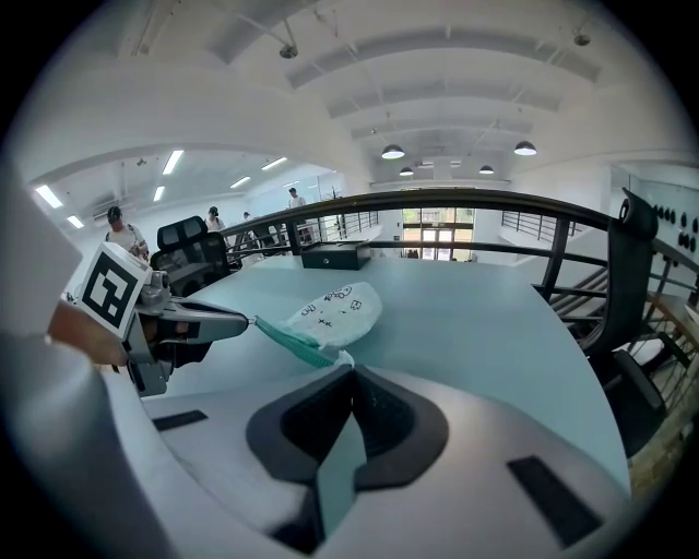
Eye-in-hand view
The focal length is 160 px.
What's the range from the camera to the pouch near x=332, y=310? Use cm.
24.2 centimetres
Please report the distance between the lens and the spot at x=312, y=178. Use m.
4.962 metres
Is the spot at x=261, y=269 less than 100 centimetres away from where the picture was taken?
yes
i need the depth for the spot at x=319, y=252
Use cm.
60.9 centimetres
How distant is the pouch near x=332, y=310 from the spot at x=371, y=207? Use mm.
607 millimetres
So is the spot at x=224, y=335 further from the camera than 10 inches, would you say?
no
